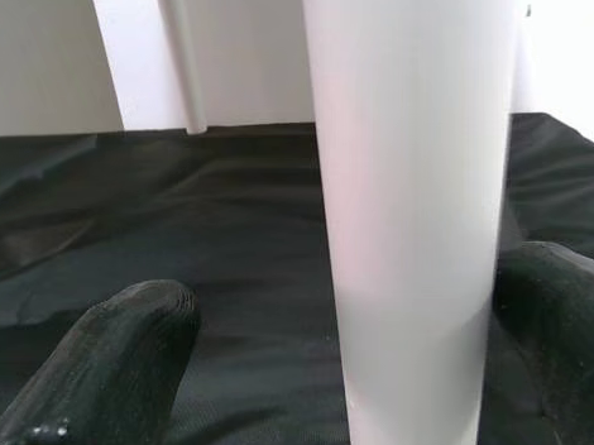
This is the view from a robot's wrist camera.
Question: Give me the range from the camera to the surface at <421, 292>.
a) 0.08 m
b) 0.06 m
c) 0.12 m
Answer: a

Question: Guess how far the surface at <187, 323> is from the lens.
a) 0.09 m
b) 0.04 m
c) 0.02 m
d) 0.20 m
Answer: a

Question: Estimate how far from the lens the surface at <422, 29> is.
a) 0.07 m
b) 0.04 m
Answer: a

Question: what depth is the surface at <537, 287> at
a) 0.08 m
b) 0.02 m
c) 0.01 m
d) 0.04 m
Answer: a

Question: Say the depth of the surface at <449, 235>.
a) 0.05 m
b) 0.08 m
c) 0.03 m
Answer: b

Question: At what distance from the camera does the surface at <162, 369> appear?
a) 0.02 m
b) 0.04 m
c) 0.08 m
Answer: c

